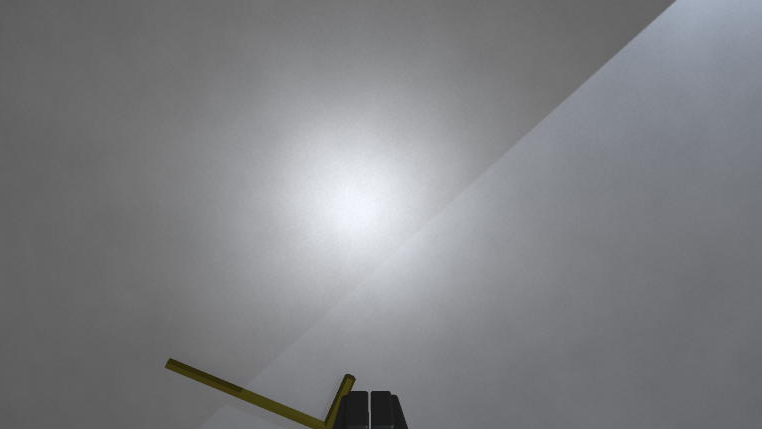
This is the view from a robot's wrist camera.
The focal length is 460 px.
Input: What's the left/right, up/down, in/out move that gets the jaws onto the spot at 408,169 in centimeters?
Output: right: 1.3 centimeters; up: 7.1 centimeters; forward: 3.5 centimeters
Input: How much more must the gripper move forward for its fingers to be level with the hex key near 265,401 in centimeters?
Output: approximately 3.1 centimeters
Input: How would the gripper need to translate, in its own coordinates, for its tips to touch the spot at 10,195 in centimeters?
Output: left: 13.0 centimeters; up: 6.1 centimeters; forward: 3.8 centimeters
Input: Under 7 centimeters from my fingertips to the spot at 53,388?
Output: nope
